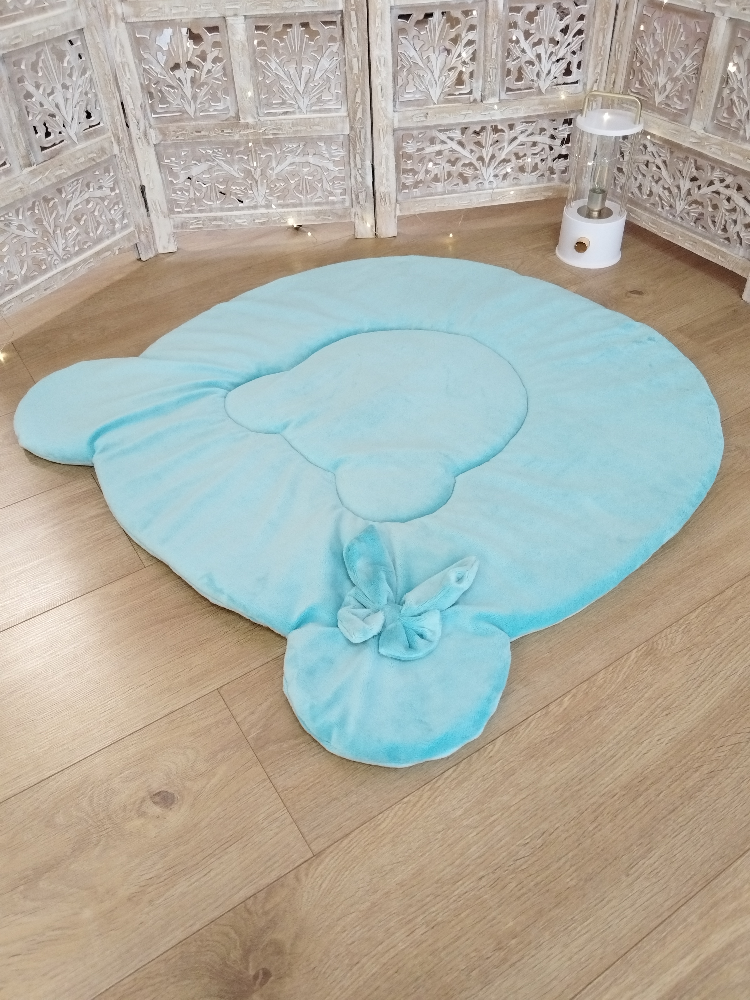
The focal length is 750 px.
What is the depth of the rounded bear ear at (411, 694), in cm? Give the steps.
Edges: (283, 687), (509, 664)
True size ~ 25.5 cm
Size in pixels = sqrt((509 - 283)**2 + (687 - 664)**2) = 227 px
Depth = focal length * true size / size in pixels = 750 * 25.5 / 227 = 84.3 cm
